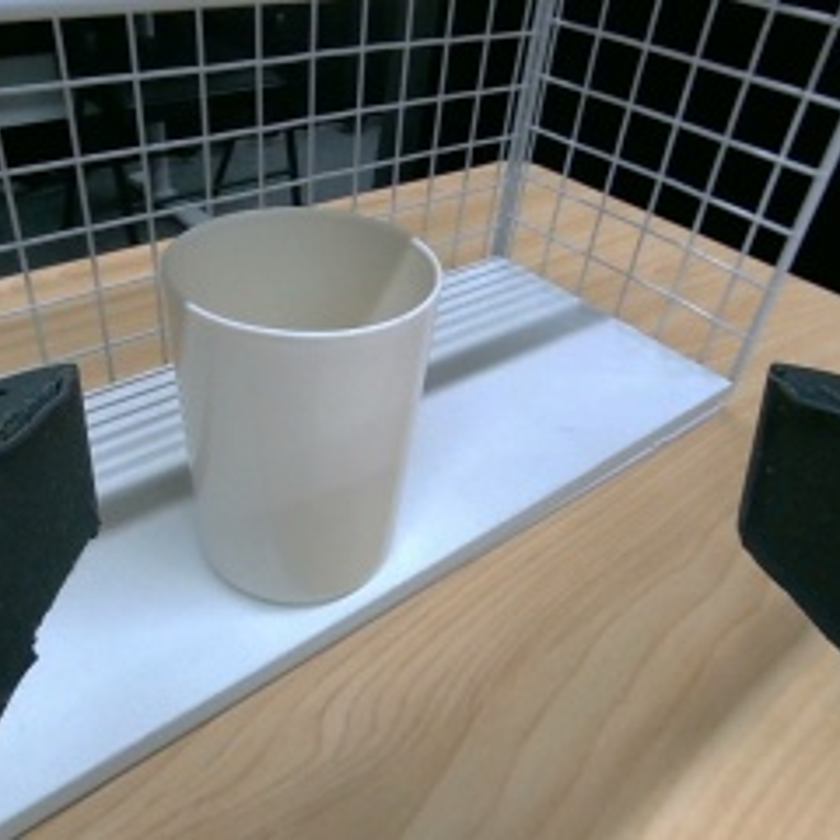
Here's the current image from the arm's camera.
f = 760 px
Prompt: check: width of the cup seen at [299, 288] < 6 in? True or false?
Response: True

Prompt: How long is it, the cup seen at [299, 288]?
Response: 0.117 m

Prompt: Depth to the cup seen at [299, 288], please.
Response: 0.235 m

